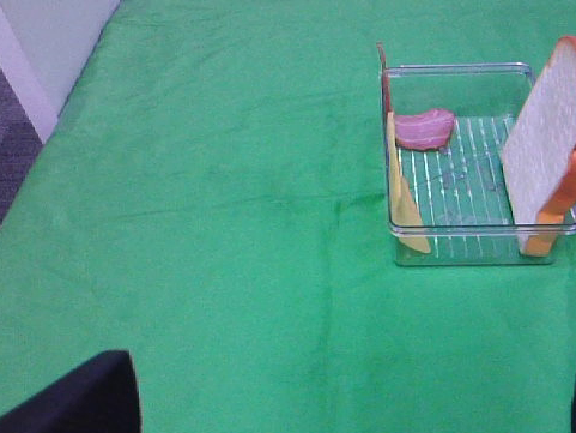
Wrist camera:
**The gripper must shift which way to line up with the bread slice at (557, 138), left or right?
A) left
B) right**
B) right

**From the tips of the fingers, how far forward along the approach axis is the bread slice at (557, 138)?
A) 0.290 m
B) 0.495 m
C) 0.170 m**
A) 0.290 m

